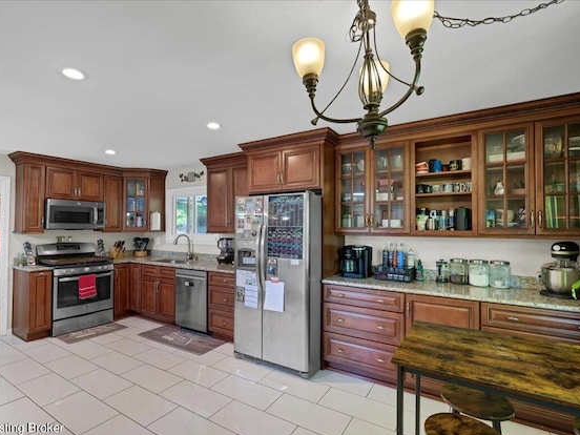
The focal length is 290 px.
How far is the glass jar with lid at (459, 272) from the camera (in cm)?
290.0
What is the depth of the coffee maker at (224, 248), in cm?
439.5
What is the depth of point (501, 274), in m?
2.71
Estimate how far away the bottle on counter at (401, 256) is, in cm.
314.3
